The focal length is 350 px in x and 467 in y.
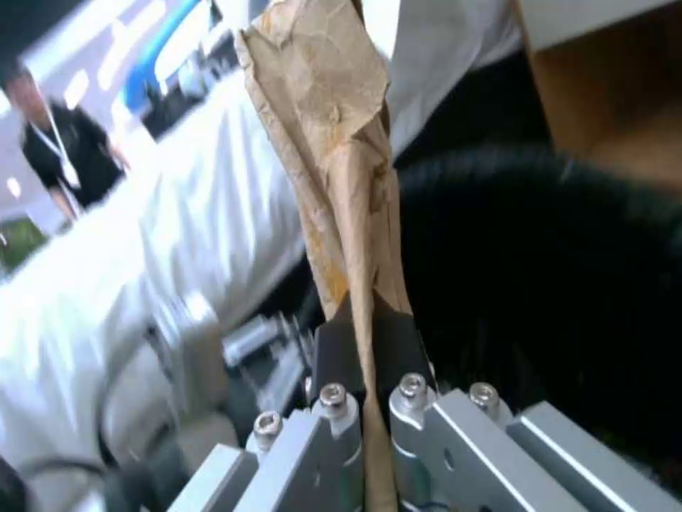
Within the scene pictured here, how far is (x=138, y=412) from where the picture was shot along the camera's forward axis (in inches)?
20.46

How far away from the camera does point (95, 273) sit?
0.487 metres

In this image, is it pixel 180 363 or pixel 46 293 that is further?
pixel 46 293

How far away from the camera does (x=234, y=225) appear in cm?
52.6

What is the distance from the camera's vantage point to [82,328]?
481mm

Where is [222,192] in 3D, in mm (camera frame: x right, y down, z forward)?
(-180, -66, 526)

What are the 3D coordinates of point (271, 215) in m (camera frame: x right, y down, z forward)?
(-0.107, -0.041, 0.539)

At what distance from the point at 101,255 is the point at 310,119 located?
49.2 centimetres

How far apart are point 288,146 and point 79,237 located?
50.6 centimetres

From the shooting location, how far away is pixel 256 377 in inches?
8.83

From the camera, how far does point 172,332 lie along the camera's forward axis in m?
0.187

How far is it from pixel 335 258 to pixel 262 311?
47.2 cm

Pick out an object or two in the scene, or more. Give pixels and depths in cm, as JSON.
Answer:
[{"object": "paper", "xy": [334, 163], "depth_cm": 11.9}]

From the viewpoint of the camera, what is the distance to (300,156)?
139 millimetres

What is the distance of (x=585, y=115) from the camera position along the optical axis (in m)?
0.671

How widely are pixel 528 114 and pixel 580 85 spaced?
0.115 m

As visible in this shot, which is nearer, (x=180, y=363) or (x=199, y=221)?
(x=180, y=363)

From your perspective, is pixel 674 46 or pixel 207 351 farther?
pixel 674 46
